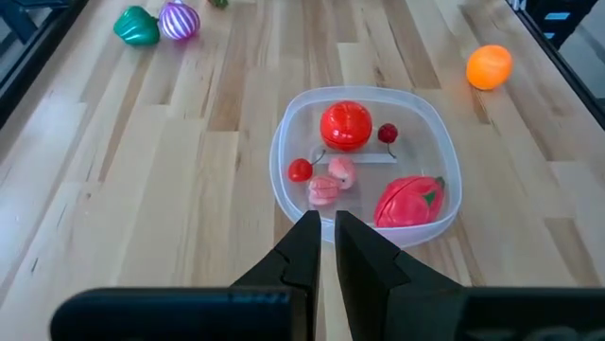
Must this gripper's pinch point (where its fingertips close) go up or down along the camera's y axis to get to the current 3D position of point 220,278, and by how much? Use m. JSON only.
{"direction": "down", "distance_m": 0.075}

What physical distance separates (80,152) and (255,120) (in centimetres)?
20.1

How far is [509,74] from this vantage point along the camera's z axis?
421 millimetres

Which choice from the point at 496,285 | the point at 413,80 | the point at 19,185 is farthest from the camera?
the point at 413,80

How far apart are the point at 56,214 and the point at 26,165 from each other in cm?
8.2

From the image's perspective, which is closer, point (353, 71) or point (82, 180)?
point (82, 180)

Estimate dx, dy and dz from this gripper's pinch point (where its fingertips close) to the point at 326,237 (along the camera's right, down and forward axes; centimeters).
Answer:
(1.0, 4.1, 18.1)

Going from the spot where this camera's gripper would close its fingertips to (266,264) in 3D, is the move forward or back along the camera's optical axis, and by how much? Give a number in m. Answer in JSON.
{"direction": "back", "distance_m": 0.042}

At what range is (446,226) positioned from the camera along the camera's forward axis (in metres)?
0.28

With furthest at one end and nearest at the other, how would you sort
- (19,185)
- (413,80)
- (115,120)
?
1. (413,80)
2. (115,120)
3. (19,185)

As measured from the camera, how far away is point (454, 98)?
0.41 meters

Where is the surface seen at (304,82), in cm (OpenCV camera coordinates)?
(0.0, -12.2, 41.1)

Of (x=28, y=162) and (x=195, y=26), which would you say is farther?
(x=195, y=26)

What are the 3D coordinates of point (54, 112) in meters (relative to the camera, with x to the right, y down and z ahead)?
(-0.313, -0.076, 0.377)

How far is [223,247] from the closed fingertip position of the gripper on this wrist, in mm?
205

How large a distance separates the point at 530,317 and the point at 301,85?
1.296ft

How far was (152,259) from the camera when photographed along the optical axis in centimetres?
28.0

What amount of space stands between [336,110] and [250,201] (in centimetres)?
12.7

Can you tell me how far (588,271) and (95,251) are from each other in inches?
18.29

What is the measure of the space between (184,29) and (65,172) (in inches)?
10.07

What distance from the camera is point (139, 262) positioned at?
27.8 centimetres

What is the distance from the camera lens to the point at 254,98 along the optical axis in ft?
1.27

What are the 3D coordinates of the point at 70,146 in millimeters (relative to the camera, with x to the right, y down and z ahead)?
(-270, -31, 348)

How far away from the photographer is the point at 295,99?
0.39m

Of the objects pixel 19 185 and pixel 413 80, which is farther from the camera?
pixel 413 80

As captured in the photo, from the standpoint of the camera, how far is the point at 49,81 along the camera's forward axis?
408 millimetres

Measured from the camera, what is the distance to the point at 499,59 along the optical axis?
0.39 m
